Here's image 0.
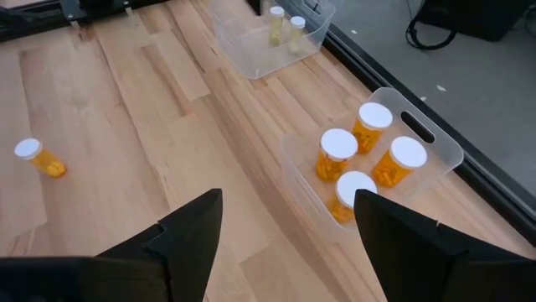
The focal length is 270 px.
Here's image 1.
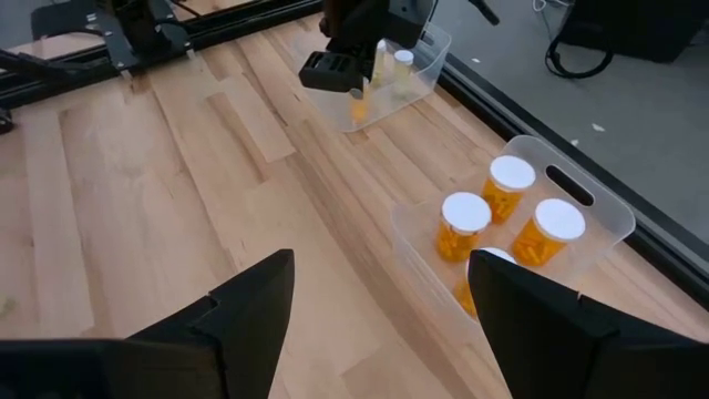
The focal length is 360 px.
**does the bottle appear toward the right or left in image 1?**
right

